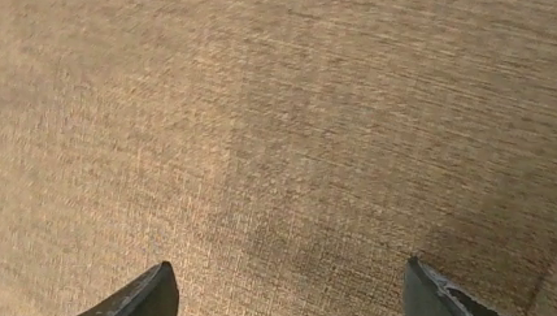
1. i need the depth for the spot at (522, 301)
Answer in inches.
5.4 in
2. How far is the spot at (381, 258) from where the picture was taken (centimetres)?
15.4 cm
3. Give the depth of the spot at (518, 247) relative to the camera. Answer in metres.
0.137 m
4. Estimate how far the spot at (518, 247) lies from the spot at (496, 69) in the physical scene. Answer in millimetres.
44 mm
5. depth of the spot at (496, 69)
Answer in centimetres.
13.5 cm
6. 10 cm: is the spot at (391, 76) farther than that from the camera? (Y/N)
Y
